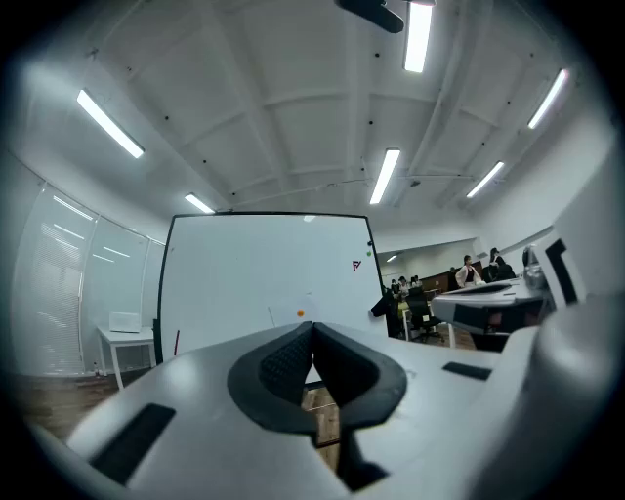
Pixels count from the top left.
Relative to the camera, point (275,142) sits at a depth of 2.32 m.
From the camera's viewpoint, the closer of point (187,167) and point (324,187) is point (187,167).
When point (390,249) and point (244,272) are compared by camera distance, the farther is point (390,249).
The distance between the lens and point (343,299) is 0.75 m.
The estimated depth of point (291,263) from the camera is 0.75 m.
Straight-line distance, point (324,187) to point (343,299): 3.37 m.
